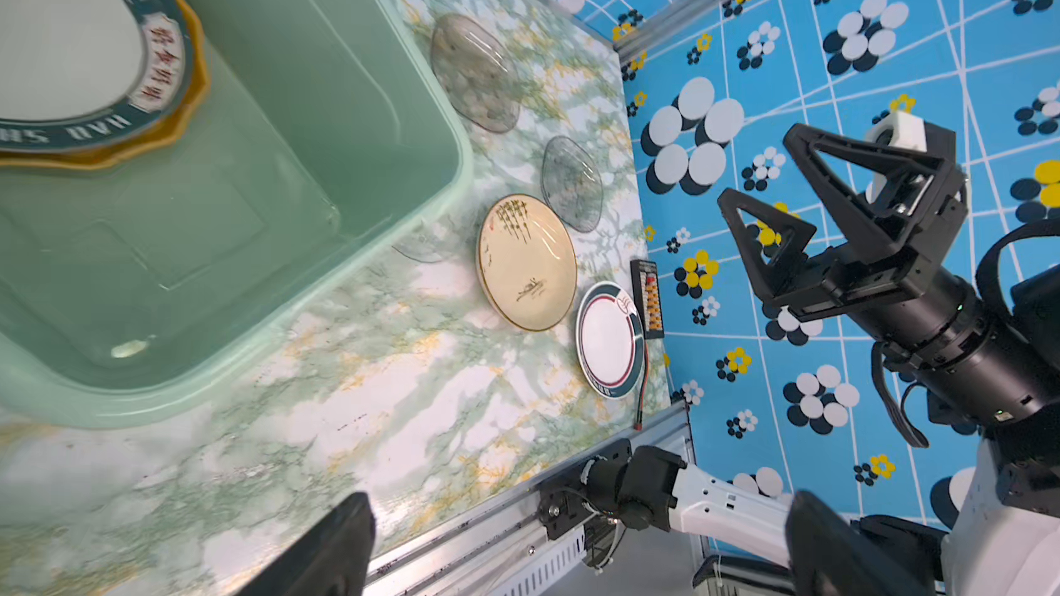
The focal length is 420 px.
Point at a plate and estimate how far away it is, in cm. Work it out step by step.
Location: (524, 245)
Endpoints: (526, 195), (526, 330)
Apparent size = 330 - 195 = 135 px
Physical size ≈ 18.1 cm
Distance from the camera = focal length * physical size / apparent size = 420 * 18.1 / 135 = 56.3 cm
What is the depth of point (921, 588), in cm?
6.7
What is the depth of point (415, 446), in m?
0.45
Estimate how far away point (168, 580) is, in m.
0.30
